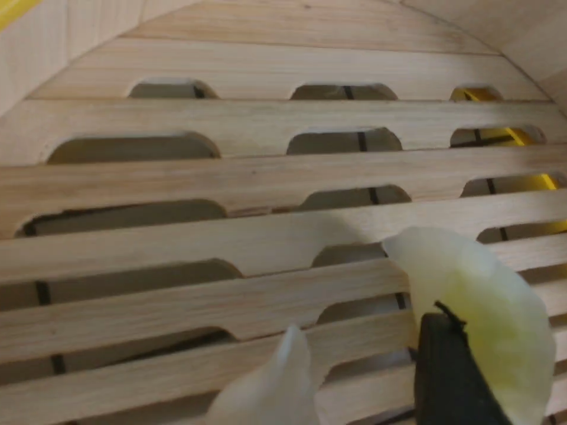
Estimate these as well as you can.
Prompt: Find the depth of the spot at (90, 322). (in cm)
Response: 10.6 centimeters

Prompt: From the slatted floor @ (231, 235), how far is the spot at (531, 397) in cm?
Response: 7.2 centimeters

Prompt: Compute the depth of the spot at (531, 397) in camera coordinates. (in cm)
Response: 10.7 centimeters

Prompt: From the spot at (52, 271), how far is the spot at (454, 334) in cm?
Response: 7.8 centimeters

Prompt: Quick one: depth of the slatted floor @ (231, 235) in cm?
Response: 12.0 centimeters

